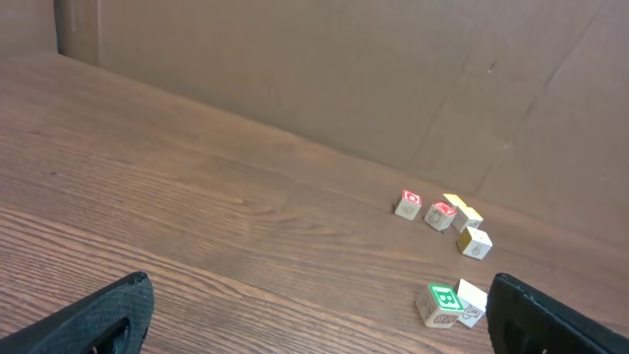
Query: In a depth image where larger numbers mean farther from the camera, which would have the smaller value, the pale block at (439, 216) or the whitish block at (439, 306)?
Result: the whitish block
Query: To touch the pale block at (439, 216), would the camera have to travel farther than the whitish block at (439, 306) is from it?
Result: yes
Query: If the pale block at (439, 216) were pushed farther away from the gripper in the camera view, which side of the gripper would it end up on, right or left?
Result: right
